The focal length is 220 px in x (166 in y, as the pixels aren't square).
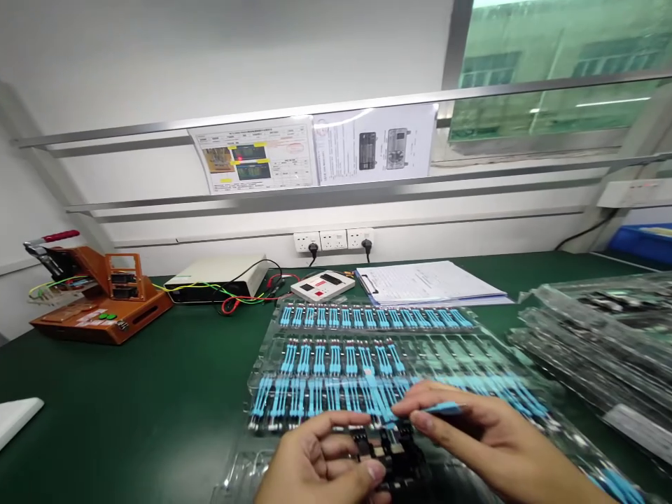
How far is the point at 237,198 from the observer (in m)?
0.644

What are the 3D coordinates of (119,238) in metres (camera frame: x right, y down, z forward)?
(-0.798, -0.065, 0.705)

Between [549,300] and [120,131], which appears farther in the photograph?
[120,131]

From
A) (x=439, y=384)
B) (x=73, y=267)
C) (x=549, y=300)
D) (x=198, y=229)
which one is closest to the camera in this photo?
(x=439, y=384)

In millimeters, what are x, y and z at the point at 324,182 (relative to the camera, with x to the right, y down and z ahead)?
(-32, -247, 591)

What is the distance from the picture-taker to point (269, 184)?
0.578 m

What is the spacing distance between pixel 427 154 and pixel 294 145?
33.2 cm

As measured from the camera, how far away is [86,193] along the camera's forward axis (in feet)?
1.859

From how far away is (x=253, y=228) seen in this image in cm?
76.3

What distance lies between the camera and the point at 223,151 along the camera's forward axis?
0.531m

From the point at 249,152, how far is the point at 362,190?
0.354 m

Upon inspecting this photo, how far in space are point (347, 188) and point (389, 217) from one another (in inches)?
8.33

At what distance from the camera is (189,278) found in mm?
528

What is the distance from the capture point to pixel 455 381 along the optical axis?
0.338 m

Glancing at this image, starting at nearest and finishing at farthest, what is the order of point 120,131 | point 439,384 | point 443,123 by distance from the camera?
point 439,384 < point 120,131 < point 443,123

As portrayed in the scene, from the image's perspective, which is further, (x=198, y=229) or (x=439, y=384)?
(x=198, y=229)

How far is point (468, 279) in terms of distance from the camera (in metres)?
0.647

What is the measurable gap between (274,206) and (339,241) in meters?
0.273

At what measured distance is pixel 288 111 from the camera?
1.620 feet

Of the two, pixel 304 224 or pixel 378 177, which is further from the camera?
pixel 304 224

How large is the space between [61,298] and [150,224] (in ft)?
1.669

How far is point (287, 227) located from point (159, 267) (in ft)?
2.507

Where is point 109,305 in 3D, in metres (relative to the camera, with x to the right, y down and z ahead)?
(-0.546, 0.171, 0.455)
